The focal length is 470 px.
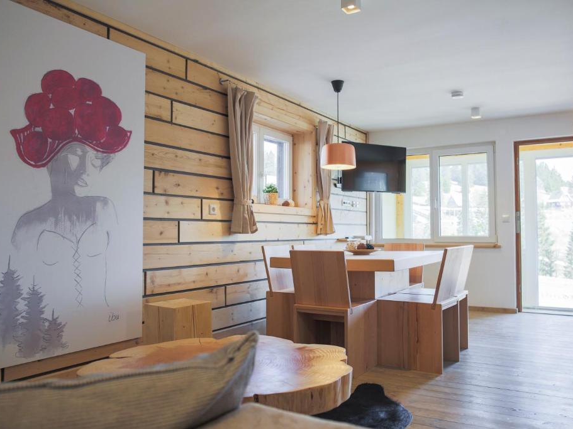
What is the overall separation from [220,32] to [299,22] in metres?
0.58

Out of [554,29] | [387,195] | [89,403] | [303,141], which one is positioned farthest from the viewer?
[387,195]

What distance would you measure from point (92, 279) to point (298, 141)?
3.08m

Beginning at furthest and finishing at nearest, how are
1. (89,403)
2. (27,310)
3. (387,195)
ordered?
(387,195), (27,310), (89,403)

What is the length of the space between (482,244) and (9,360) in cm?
526

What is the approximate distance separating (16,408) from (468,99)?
5.26 meters

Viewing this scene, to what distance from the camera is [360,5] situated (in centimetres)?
277

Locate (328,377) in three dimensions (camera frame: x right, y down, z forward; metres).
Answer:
(0.14, 0.55, 1.59)

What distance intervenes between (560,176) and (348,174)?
305cm

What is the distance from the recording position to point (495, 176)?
5.93 metres

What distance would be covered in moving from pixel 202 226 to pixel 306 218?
5.71 feet

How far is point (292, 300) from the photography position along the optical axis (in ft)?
11.8

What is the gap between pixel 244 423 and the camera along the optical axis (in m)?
0.72

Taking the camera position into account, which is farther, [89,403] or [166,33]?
[166,33]

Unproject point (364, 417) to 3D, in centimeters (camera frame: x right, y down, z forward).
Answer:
(41, 106, 243)

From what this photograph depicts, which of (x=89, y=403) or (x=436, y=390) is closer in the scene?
(x=89, y=403)

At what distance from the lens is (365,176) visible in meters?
5.87

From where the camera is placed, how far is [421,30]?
10.8 ft

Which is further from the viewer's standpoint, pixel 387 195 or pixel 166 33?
pixel 387 195

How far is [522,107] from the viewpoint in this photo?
17.5 feet

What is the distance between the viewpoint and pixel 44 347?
104 inches

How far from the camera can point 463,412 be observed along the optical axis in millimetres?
2509

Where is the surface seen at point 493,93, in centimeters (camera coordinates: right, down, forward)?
(215, -126, 486)
